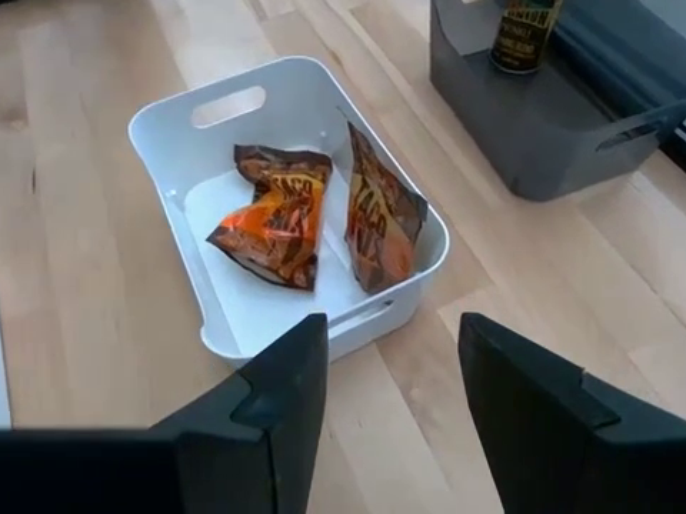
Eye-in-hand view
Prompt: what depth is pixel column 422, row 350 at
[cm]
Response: 30.0 cm

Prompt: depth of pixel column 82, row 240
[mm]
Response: 357 mm

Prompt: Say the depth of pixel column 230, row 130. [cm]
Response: 35.5 cm

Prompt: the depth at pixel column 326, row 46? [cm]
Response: 46.9 cm

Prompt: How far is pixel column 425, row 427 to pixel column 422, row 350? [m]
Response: 0.048 m

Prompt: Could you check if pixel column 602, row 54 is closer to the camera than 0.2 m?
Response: No

